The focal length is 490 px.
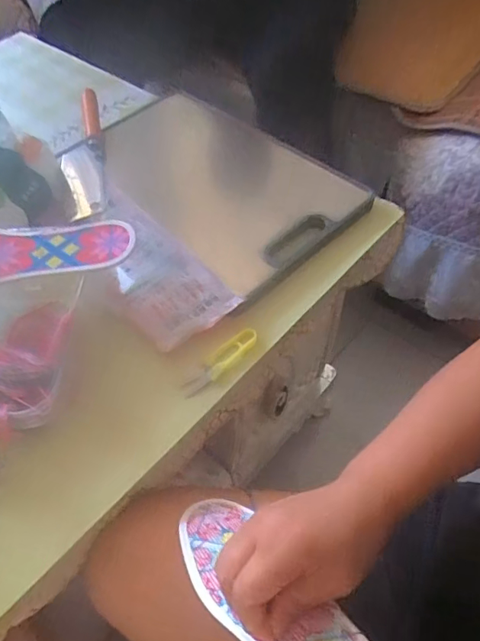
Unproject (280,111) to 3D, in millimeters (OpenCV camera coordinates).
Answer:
(66, -351, 874)

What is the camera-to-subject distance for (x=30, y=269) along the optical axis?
0.460m

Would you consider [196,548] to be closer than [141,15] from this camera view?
Yes

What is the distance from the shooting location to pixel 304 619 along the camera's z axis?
308 mm

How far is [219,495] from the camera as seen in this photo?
1.436 feet

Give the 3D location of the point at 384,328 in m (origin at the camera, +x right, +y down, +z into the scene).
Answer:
(0.345, 0.023, 1.197)

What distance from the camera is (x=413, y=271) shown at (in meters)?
0.940

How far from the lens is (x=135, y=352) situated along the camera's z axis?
1.471 ft

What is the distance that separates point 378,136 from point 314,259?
45.3 centimetres

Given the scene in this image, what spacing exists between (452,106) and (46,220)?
0.712m

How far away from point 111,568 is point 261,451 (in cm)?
44.2

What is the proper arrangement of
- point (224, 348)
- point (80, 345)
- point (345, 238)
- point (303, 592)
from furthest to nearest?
1. point (345, 238)
2. point (224, 348)
3. point (80, 345)
4. point (303, 592)

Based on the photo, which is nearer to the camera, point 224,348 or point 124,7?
point 224,348

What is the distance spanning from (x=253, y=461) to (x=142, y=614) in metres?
0.416

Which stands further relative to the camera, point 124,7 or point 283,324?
point 124,7

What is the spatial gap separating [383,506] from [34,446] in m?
0.279

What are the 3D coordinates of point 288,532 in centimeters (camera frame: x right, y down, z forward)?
(3.0, 13.1, 29.3)

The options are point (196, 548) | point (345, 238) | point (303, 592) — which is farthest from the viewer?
point (345, 238)

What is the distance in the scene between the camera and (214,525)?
1.283 ft

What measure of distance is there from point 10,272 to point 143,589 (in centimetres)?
30.7

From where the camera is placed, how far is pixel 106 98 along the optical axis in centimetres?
79.6

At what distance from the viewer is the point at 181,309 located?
0.489 metres

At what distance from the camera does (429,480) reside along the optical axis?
0.341m
